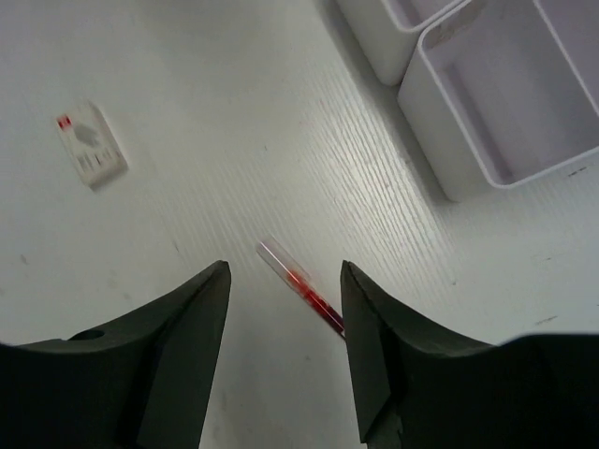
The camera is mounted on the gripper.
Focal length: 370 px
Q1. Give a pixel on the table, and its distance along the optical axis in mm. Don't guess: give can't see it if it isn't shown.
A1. (188, 75), 275 millimetres

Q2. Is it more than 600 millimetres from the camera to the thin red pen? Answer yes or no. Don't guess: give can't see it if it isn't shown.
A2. no

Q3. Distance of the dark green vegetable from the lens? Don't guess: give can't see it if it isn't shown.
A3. can't see it

